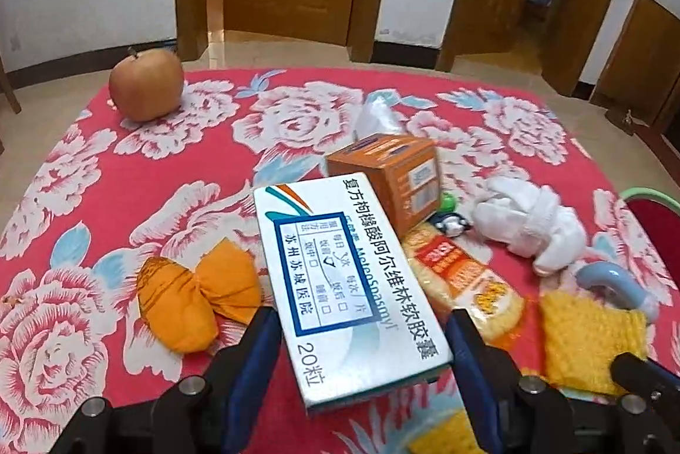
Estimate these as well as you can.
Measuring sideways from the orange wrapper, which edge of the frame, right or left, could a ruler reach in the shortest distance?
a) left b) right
a) left
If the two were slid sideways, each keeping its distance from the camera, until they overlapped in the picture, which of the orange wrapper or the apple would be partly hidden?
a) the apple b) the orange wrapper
a) the apple
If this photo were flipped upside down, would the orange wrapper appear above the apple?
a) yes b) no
a) yes
